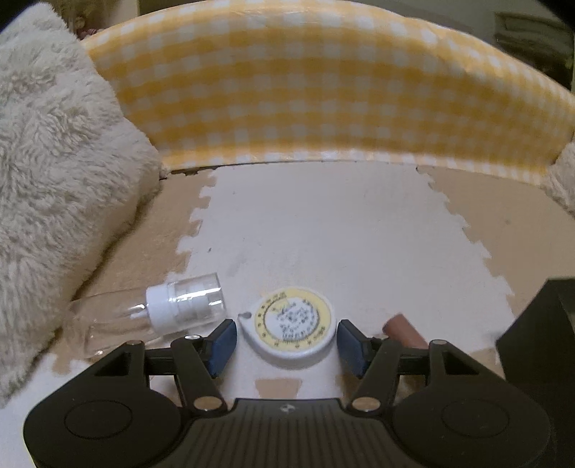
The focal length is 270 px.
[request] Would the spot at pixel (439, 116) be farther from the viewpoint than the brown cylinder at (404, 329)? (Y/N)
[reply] Y
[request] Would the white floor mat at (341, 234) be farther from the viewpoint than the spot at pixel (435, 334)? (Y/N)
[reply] Y
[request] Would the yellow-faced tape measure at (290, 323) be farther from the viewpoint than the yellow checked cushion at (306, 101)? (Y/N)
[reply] N
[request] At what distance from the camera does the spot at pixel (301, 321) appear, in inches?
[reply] 5.9
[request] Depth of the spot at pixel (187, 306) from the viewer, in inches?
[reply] 6.0
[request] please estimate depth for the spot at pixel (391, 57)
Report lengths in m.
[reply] 0.218
